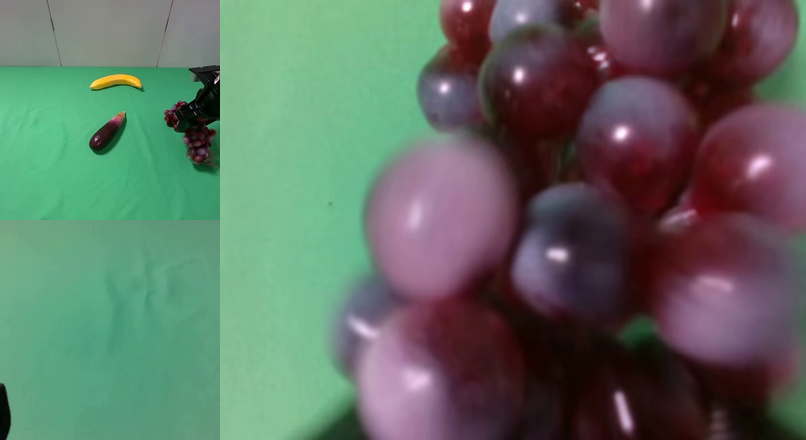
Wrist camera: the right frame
What depth would a depth sensor at the camera report for pixel (253, 280)? About 19.0 cm.
How far away does pixel (243, 251) sit from the point where this was shot? About 18.8 cm.
Please report the distance between the lens and pixel (228, 251). About 18.8 cm.
Roughly how far is pixel (350, 62) from pixel (277, 39) in the actual scene? About 2.3 cm.
